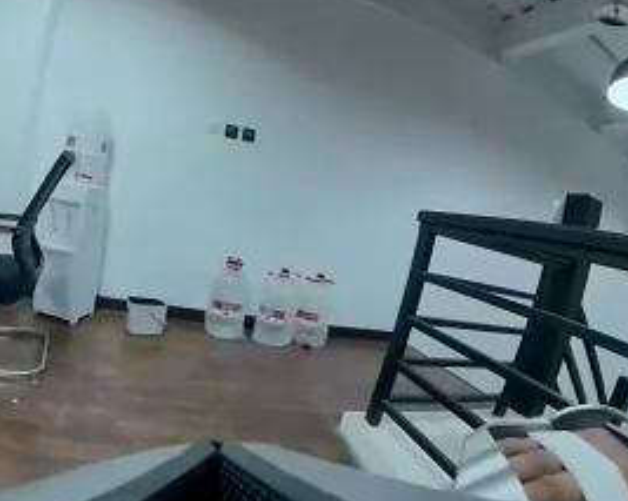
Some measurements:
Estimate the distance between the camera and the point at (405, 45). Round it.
Around 2.5 m.
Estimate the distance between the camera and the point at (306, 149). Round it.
Around 2.3 m.
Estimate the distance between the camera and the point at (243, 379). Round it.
Around 1.6 m.
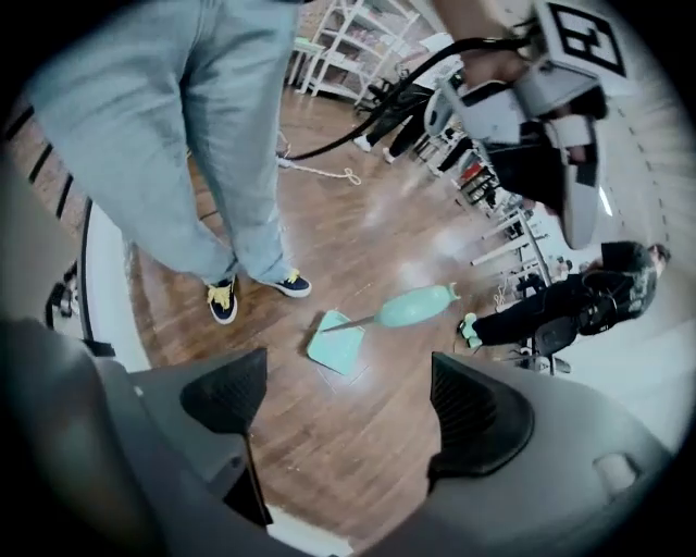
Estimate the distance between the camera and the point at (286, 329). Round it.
Around 0.6 m.
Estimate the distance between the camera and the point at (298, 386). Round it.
Around 0.6 m.
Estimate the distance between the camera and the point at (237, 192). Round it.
Around 0.3 m.
